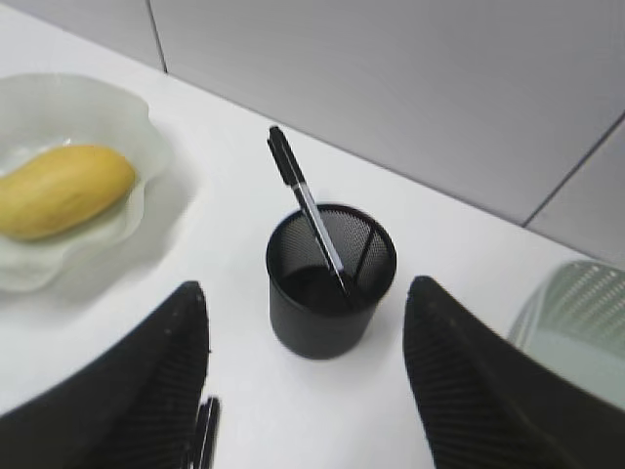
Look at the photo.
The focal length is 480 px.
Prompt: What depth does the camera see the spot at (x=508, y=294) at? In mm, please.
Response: 388 mm.

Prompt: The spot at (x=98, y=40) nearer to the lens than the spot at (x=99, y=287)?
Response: No.

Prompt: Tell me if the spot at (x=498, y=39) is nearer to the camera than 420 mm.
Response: Yes.

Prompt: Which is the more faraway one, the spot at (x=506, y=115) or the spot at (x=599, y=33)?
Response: The spot at (x=506, y=115).

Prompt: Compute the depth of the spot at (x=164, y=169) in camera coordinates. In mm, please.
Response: 425 mm.

